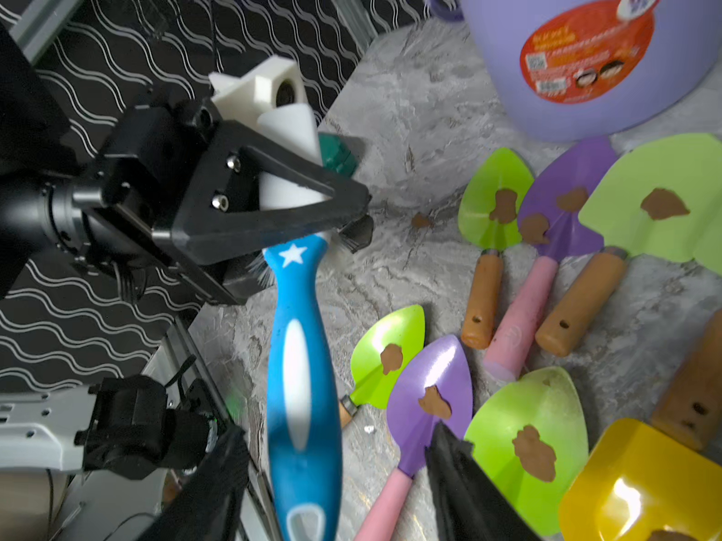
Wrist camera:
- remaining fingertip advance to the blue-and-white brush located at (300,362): 0.016 meters
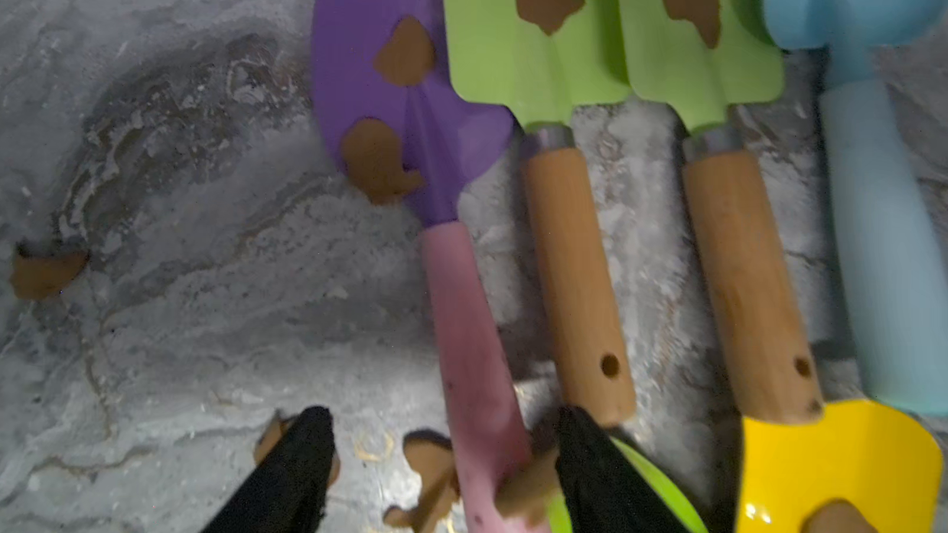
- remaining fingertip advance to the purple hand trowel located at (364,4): 0.093 meters
